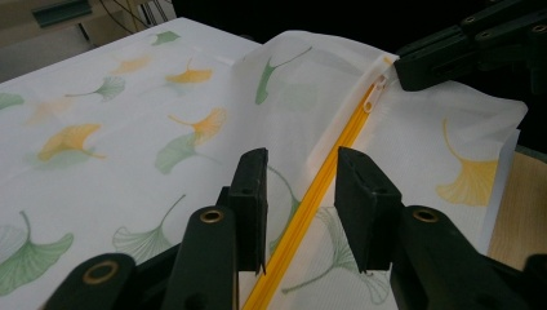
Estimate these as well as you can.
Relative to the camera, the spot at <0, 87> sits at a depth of 31.9 cm.
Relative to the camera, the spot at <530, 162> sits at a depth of 26.3 cm.
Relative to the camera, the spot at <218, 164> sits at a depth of 23.9 cm.
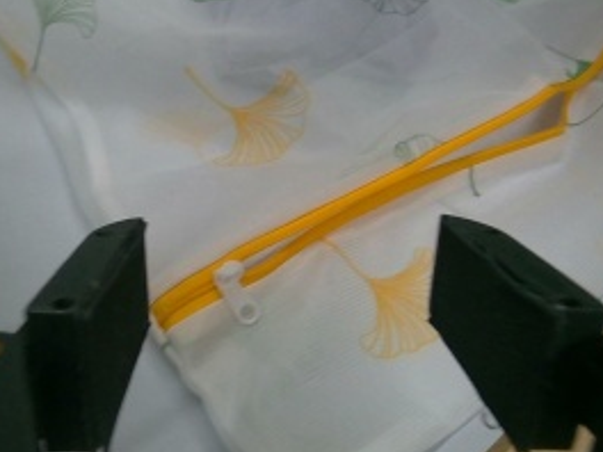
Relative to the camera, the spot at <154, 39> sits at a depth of 26.5 cm.
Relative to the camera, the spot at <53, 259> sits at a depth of 19.2 cm.
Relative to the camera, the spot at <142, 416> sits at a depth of 15.6 cm.
